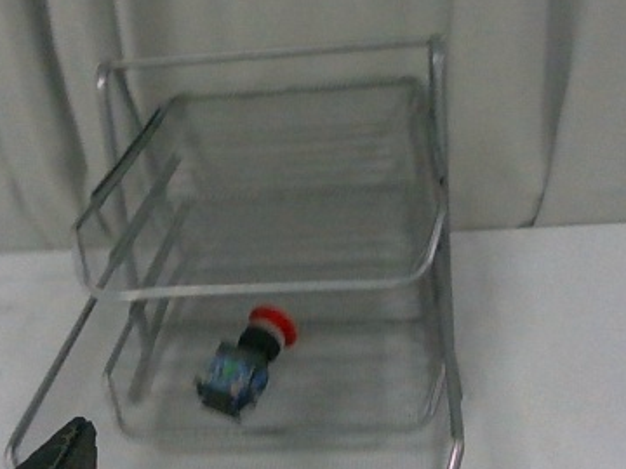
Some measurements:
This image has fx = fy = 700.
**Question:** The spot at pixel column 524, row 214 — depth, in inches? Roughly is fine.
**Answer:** The spot at pixel column 524, row 214 sits about 30 inches away.

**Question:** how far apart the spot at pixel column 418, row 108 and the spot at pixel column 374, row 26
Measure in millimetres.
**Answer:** Straight line: 95 millimetres.

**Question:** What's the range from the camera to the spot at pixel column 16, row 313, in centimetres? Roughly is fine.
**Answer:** About 72 centimetres from the camera.

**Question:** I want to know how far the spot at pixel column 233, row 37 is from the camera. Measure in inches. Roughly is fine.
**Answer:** Roughly 27 inches from the viewpoint.

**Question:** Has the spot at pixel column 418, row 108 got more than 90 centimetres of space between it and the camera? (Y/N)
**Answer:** N

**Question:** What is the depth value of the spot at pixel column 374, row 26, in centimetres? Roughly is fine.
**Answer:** Somewhere near 67 centimetres.

